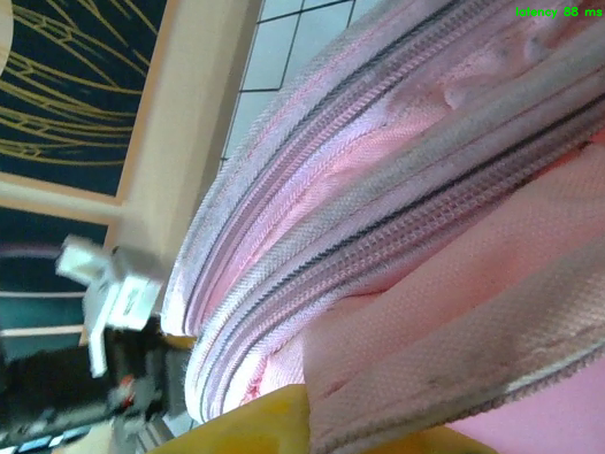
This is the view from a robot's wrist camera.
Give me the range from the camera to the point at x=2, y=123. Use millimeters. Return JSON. {"estimate_mm": 563}
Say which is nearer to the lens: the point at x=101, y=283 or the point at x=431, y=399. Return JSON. {"estimate": "point at x=431, y=399"}
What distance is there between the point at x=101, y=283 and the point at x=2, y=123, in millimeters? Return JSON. {"estimate_mm": 414}
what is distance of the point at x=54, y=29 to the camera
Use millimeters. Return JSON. {"estimate_mm": 574}
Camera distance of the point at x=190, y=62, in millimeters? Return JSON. {"estimate_mm": 679}
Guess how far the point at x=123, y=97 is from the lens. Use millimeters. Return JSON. {"estimate_mm": 638}
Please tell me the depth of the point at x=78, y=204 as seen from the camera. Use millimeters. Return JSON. {"estimate_mm": 635}
